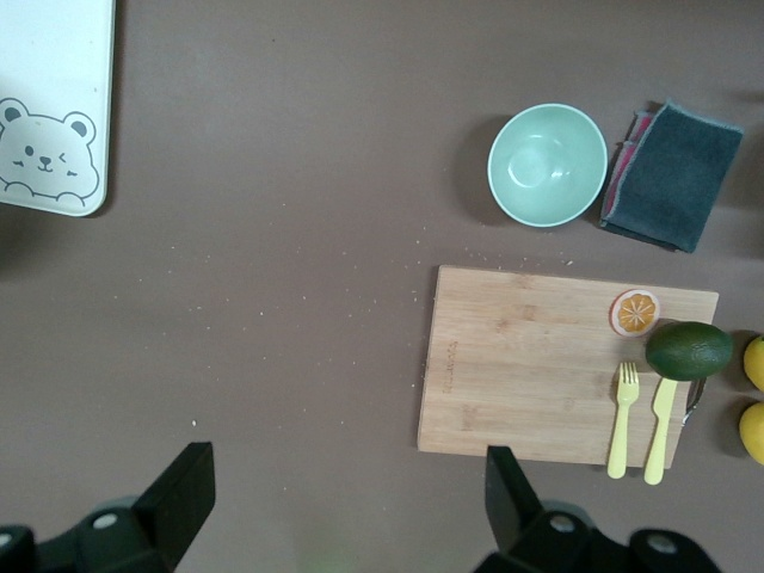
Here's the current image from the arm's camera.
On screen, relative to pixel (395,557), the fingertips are higher.
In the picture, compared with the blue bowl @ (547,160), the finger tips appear lower.
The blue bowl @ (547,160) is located 426mm from the end effector's fingertips.
